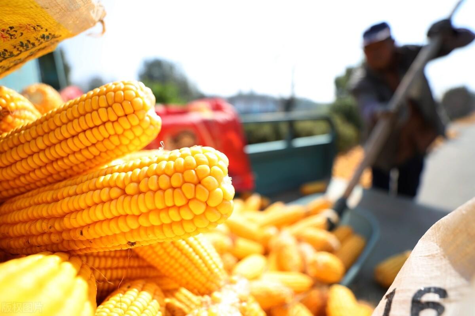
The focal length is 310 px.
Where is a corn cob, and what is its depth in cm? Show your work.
Location: (187, 263)
Edge pixels: (137, 247), (226, 276)
Span in the image = sqrt((226 - 137)**2 + (276 - 247)**2) = 94 px
True span ~ 6.5 cm
Distance = focal length * true span / span in the image = 310 * 6.5 / 94 = 21.4 cm
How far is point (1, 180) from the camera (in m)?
0.195
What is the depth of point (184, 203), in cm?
15.1
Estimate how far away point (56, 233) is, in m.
0.172
